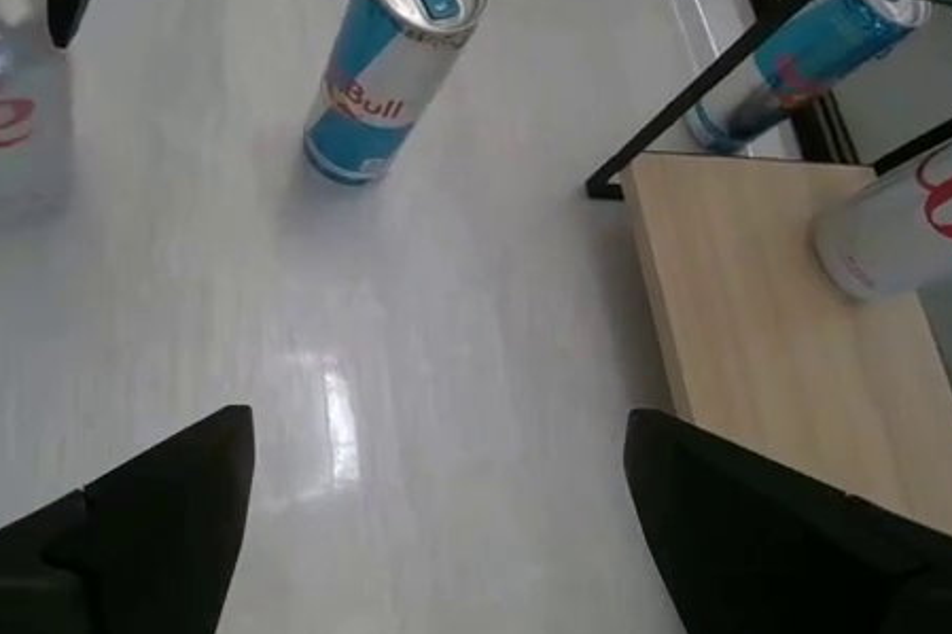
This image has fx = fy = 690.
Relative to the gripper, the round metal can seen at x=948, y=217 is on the right.
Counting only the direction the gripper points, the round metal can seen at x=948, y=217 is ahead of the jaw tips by 24.8 cm.
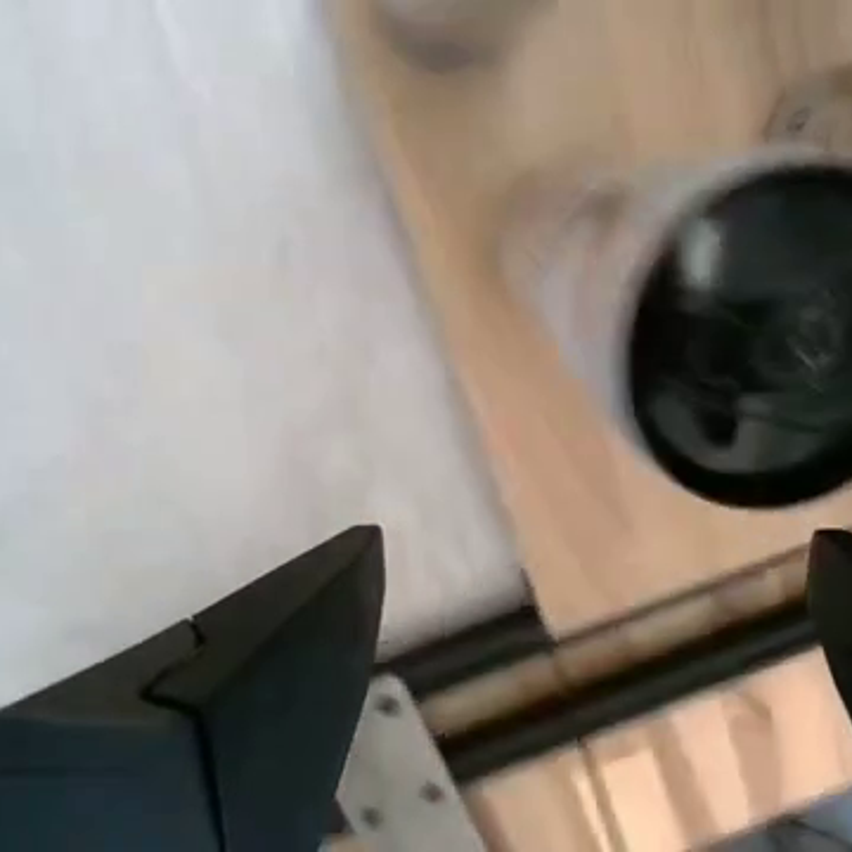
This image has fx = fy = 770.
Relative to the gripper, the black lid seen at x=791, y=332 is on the right.
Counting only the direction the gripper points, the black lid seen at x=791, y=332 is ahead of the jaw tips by 1.8 cm.
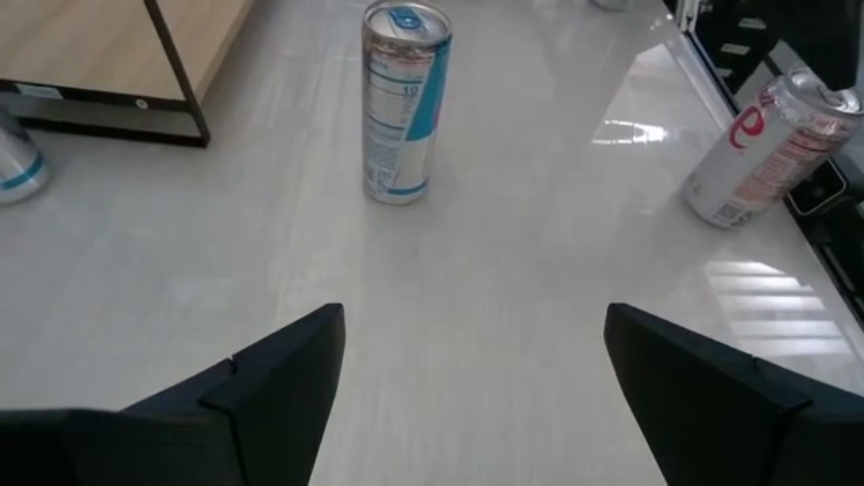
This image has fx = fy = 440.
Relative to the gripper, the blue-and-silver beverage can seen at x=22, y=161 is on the left.
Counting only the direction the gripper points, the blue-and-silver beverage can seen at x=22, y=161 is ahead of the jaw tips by 19.7 cm.
